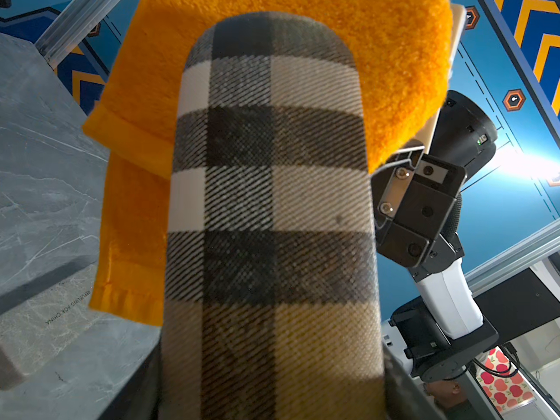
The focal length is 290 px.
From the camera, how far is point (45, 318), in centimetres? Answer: 33.0 centimetres
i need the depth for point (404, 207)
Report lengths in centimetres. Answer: 19.3 centimetres
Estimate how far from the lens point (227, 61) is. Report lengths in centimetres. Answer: 7.6 centimetres
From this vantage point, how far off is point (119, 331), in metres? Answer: 0.443 metres
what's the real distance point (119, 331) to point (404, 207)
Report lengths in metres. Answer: 0.440 metres
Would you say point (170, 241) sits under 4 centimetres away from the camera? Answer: nope
